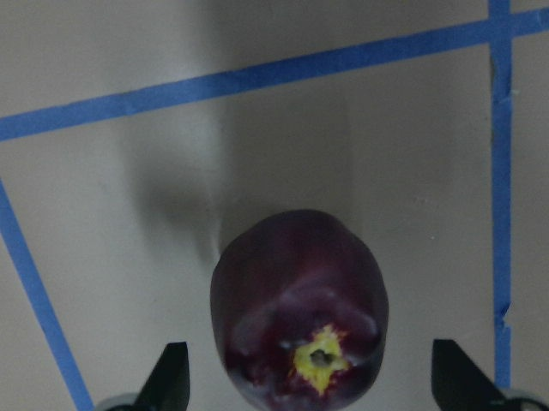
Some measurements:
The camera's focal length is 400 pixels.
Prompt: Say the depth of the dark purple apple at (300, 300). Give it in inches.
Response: 5.1

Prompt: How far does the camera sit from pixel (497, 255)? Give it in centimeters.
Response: 21.2

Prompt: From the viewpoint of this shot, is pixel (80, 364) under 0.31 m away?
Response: yes

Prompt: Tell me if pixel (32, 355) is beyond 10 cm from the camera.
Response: yes

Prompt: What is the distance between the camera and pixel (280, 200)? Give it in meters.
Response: 0.194

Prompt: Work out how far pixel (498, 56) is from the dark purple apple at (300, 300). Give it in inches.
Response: 5.7

